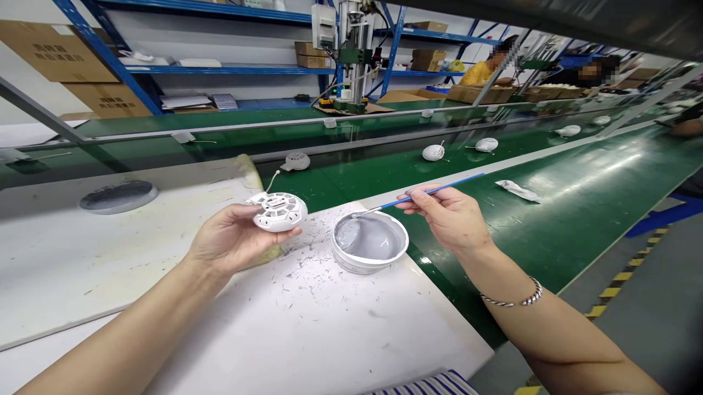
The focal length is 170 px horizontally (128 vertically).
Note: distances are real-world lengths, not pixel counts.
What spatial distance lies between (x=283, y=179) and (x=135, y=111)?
206.6 cm

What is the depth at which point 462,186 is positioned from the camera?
463 mm

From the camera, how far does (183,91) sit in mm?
1822

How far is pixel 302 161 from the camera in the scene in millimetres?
465

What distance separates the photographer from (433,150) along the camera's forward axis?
538mm

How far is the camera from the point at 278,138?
188.0 centimetres

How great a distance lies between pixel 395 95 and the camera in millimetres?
1633

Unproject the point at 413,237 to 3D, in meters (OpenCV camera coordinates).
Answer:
(0.129, 0.100, 0.329)

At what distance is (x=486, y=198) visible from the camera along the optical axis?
432 mm

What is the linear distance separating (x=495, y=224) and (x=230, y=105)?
2513mm

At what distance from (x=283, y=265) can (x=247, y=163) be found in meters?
0.346

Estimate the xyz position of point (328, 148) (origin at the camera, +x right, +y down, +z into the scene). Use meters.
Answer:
(-0.062, -0.229, 0.605)

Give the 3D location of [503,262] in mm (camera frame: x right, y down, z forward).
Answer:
(167, 92, 183)

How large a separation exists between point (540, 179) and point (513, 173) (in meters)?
0.080

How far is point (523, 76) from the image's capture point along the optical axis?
1.317m

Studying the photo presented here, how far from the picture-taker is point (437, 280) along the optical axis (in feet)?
0.880

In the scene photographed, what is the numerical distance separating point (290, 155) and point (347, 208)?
25.3 cm
